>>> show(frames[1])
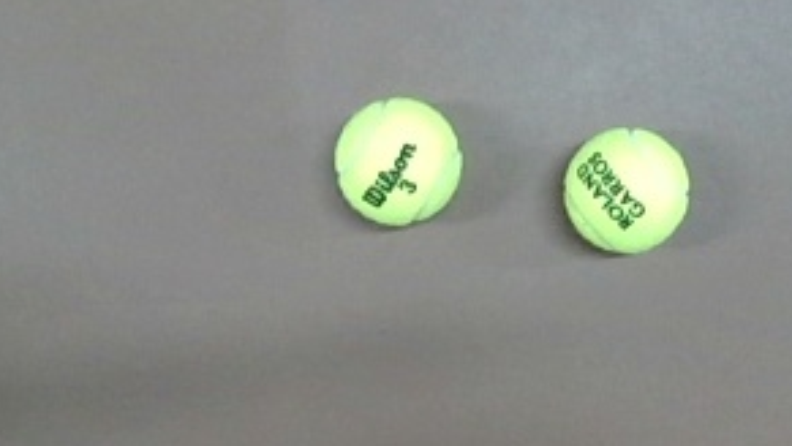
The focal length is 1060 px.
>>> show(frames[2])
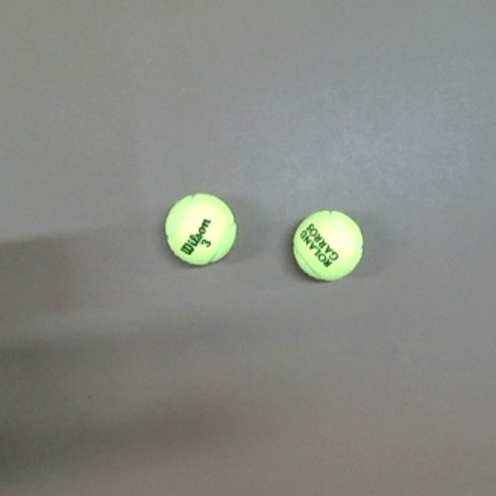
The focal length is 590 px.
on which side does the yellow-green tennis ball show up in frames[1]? right
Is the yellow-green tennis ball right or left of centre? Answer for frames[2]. right
